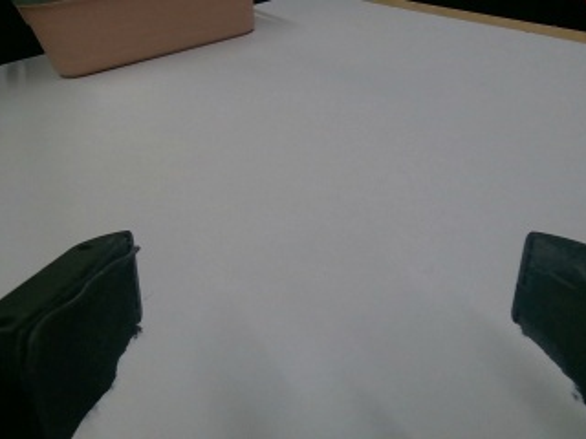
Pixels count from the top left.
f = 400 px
The scene depth at the tray seen at (143,28) is 424 mm.
The depth of pixel (367,225) is 209 mm.
From the lens, pixel (249,266) is about 194 mm away.
From the lens, pixel (154,97) is about 365 mm away.
Comparing how far pixel (163,92) and pixel (202,280) are from the camera, the farther is pixel (163,92).
